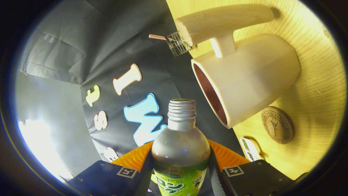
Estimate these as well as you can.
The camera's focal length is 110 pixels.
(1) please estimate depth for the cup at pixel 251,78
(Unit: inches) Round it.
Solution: 3 inches
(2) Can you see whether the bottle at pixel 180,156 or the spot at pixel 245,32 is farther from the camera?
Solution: the spot at pixel 245,32
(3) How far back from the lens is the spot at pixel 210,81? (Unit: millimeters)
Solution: 74 millimeters
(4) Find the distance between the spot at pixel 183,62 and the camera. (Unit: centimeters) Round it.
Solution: 68 centimeters
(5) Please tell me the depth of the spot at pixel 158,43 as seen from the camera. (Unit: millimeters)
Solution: 766 millimeters
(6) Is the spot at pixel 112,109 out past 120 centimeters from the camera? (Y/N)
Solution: N
